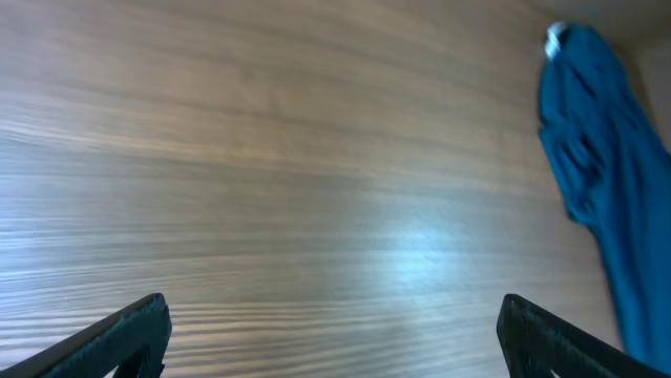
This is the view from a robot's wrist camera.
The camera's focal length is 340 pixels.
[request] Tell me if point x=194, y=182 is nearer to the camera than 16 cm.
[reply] No
